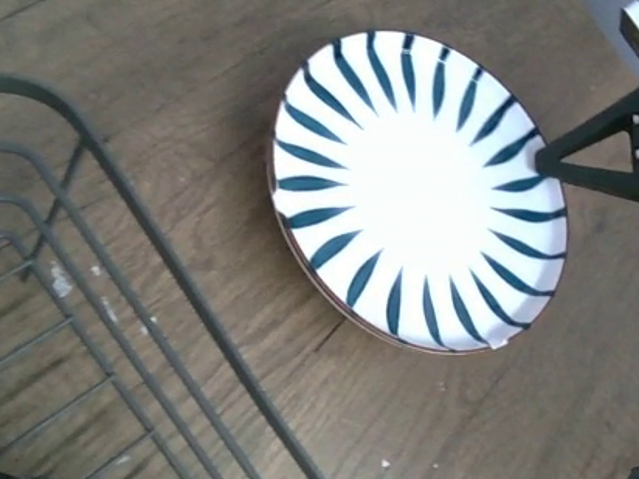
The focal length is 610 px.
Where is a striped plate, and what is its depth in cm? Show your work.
Pixel: (424, 222)
Edges: (317, 53), (517, 332)
Size in pixels = √((517 - 317)² + (332 - 53)²) = 343 px
Physical size ≈ 19.9 cm
Depth = focal length × physical size / size in pixels = 610 × 19.9 / 343 = 35.4 cm
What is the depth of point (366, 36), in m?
0.365
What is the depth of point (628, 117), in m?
0.364
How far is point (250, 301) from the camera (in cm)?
32.7
